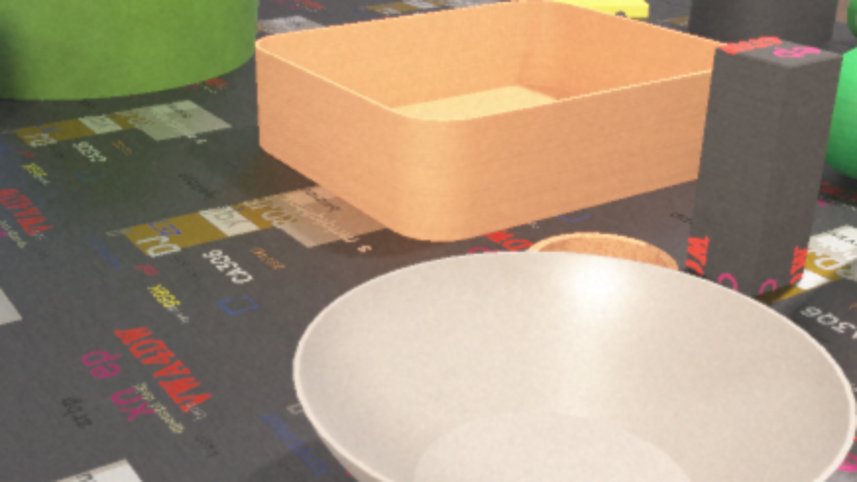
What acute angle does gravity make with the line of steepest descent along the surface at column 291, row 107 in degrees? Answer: 0 degrees
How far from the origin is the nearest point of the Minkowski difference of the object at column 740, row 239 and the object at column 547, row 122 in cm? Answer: 7 cm
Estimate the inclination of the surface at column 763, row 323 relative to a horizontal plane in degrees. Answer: 65 degrees
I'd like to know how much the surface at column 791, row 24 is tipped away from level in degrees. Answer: 90 degrees
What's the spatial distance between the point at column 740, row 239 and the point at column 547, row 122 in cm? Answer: 10 cm
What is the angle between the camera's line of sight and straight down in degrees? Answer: 66 degrees
